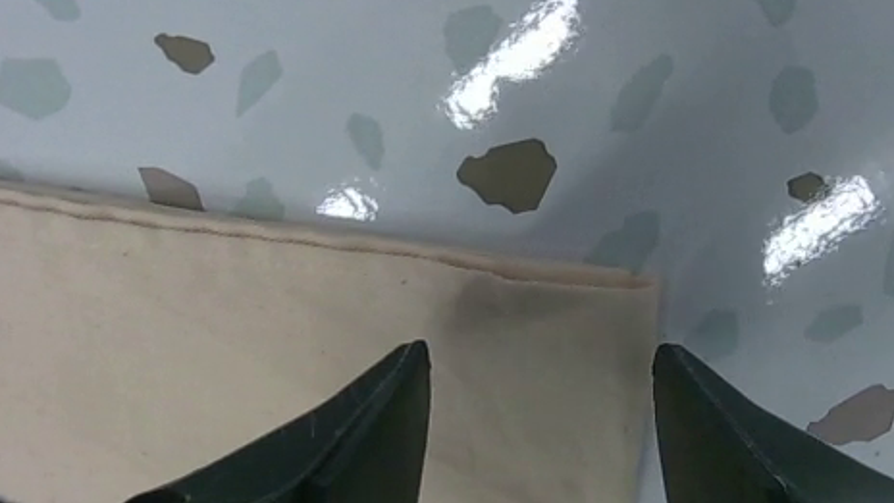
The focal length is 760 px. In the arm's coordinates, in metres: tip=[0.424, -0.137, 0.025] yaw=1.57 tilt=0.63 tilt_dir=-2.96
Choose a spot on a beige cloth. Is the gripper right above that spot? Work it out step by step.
Beige cloth: pixel (105, 347)
Going straight down, the gripper lands at: (549, 339)
Error right in the picture ≈ -0.106 m
Error up in the picture ≈ -0.007 m
Picture right, in the arm's axes = (cos(yaw), sin(yaw)) = (cos(1.57), sin(1.57)) = (0.001, 1.000)
Picture up, in the arm's axes = (-sin(yaw), cos(yaw)) = (-1.000, 0.001)
Move = error right × picture right + error up × picture up = -0.106 × (0.001, 1.000) + (-0.007) × (-1.000, 0.001) = (0.007, -0.106) m
Goal = tip + move = (0.424, -0.137) + (0.007, -0.106) = (0.431, -0.243) m
Distance to move = √(0.007² + (-0.106)²) = 0.106 m
Lined up (within 0.02 m)? 0.106 ≥ 0.02, so no
